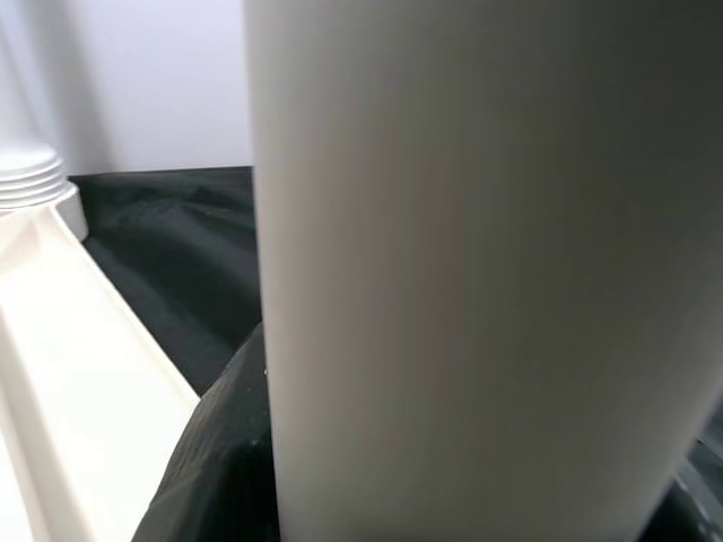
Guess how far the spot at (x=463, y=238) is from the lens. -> The spot at (x=463, y=238) sits about 5.2 centimeters away.
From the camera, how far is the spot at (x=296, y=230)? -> It's roughly 6.0 centimeters from the lens.
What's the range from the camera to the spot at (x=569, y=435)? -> 6.1 centimeters or so.
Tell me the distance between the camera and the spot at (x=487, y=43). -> 4.5 centimeters.
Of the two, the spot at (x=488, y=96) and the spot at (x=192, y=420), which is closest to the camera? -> The spot at (x=488, y=96) is nearer.
